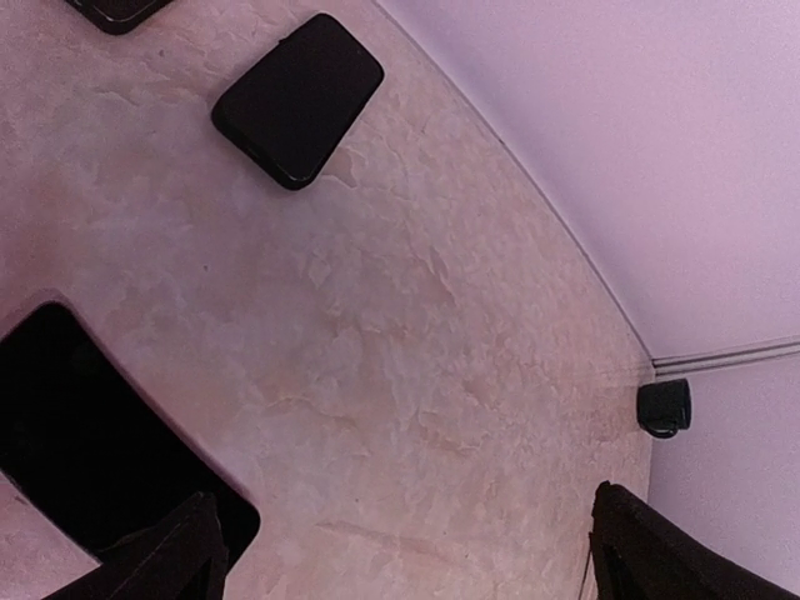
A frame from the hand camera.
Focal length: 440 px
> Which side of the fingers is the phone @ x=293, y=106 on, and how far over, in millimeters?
67 mm left
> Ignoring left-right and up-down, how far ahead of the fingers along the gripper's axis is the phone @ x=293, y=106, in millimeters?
217 mm
